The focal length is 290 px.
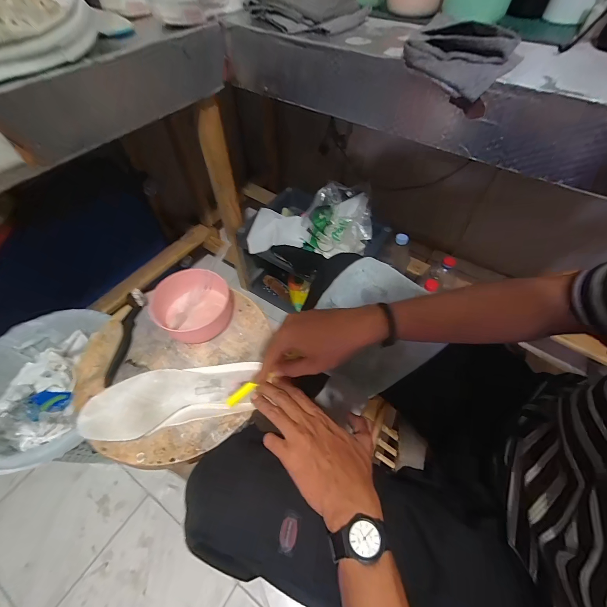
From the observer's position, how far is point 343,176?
1273 millimetres

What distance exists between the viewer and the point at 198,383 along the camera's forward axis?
0.41 metres

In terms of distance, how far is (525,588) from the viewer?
271 millimetres

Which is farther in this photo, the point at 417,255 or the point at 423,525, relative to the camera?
the point at 417,255

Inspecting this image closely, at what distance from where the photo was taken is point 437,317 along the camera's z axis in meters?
0.34

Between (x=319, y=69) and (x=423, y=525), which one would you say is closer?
(x=423, y=525)

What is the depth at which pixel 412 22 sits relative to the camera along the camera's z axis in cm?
52.2

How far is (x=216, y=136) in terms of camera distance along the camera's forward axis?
70.3 centimetres

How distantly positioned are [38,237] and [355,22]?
1.19 meters

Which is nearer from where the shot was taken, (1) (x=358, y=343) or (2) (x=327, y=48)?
(1) (x=358, y=343)

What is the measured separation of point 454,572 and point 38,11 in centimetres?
81.5

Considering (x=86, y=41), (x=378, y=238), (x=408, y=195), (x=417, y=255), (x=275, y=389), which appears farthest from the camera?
(x=417, y=255)

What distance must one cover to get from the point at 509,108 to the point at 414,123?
12.8 centimetres

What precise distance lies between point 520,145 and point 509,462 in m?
0.42

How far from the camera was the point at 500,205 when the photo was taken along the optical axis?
0.91 metres

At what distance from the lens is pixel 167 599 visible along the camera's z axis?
0.64 meters

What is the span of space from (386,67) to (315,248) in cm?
47.9

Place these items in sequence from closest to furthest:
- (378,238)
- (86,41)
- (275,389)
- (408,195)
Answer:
(275,389)
(86,41)
(378,238)
(408,195)

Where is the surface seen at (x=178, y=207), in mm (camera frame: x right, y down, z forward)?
(-477, -369, 1121)

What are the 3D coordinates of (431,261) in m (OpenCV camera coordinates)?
(0.519, -0.169, 1.191)

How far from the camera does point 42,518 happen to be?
724 millimetres

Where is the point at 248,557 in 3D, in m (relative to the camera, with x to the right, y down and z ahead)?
(-0.059, 0.270, 0.312)

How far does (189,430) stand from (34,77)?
1.702 feet
